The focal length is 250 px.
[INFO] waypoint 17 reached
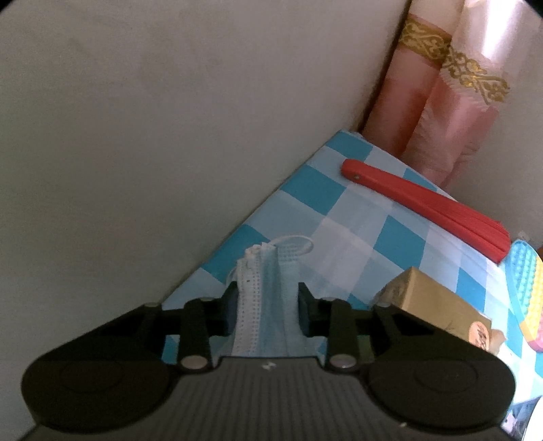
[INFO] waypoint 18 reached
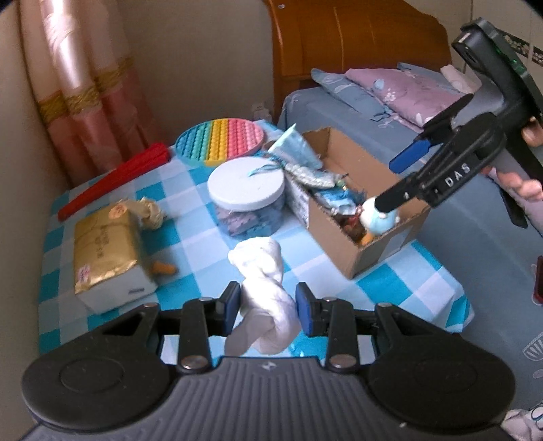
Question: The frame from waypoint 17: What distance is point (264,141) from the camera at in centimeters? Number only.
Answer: 17

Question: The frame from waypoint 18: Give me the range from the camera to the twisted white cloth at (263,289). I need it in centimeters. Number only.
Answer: 14

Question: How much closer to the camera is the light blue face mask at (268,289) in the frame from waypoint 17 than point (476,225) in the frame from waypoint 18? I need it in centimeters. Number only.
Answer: 35

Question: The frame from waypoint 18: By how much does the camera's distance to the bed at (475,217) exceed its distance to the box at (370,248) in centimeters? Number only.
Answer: 25

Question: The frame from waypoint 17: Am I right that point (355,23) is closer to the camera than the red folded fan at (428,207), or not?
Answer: yes

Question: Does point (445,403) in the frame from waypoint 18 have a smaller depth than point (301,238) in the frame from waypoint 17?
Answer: yes

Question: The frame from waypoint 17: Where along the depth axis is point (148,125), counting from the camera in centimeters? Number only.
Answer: 8

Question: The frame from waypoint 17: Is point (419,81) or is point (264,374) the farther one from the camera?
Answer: point (419,81)

